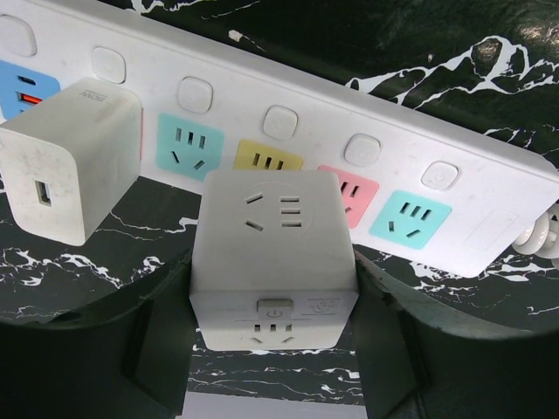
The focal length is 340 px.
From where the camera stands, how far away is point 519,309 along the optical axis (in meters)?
0.265

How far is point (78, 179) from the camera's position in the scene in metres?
0.128

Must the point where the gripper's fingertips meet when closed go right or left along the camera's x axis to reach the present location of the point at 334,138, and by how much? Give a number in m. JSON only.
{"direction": "right", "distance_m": 0.027}

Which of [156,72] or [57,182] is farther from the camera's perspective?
[156,72]

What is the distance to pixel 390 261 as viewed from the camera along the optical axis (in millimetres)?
251

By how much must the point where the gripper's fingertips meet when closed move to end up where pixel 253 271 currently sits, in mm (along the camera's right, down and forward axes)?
(-7, 1, -34)

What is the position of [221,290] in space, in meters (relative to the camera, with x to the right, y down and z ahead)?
(-0.019, 0.025, 0.112)

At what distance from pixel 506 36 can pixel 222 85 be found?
132 millimetres

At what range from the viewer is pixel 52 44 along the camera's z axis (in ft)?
0.503

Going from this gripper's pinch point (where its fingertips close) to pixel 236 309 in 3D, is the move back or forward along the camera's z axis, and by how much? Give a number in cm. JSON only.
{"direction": "back", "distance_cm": 3.0}

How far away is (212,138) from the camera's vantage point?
172 millimetres

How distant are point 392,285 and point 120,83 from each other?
150 millimetres

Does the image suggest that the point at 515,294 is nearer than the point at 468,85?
No

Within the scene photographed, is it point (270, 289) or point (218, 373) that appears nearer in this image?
point (270, 289)

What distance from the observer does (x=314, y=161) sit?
0.566ft

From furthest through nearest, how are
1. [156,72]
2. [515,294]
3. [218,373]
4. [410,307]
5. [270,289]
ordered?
[218,373] → [515,294] → [156,72] → [270,289] → [410,307]

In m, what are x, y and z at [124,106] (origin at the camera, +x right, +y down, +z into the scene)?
(-0.071, -0.049, 0.154)

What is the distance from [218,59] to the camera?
151 millimetres

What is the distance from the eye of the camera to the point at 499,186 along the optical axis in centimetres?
16.7

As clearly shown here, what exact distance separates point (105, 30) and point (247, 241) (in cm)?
11.4

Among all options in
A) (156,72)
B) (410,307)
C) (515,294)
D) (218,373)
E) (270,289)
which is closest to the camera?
(410,307)

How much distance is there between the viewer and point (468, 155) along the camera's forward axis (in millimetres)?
160

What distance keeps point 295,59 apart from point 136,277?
23.2 cm

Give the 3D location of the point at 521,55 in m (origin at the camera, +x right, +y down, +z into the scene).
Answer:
(0.113, -0.074, 0.158)

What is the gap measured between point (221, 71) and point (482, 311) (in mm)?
266

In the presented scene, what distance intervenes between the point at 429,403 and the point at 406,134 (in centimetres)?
12.0

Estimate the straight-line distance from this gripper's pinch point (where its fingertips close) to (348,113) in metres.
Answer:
0.073
